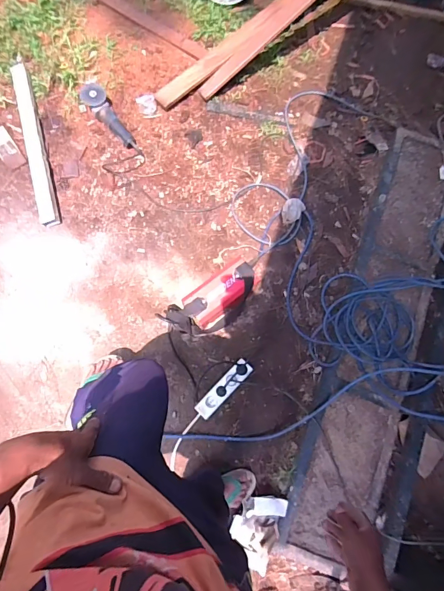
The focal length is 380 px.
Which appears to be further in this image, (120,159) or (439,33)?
(439,33)

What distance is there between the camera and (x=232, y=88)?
1590mm

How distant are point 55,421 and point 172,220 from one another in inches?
32.82

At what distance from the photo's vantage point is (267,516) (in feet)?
3.861

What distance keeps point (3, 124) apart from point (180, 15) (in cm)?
90.5

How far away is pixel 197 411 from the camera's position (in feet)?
4.253

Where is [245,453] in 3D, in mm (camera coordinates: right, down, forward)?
(81, 540, 1283)

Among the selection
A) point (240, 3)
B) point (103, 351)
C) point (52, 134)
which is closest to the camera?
point (103, 351)

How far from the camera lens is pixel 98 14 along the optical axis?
161.8 cm

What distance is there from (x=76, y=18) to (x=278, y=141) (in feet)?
3.328

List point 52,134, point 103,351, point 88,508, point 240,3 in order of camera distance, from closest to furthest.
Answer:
point 88,508
point 103,351
point 52,134
point 240,3

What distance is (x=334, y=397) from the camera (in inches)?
51.00

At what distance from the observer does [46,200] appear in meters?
1.405

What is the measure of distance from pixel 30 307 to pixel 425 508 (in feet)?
4.958

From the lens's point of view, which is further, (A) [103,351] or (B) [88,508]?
(A) [103,351]

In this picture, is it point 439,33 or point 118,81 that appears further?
point 439,33

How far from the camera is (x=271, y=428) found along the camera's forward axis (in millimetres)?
1306

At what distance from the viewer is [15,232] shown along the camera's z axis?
4.556ft

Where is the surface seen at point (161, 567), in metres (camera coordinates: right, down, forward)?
(-0.067, 0.302, 0.416)

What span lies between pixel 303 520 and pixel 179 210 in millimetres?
1168

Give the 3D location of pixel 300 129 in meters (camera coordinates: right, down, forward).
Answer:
(0.331, -0.698, 1.573)

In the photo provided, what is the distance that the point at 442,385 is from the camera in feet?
4.340

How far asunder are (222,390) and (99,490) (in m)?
0.842
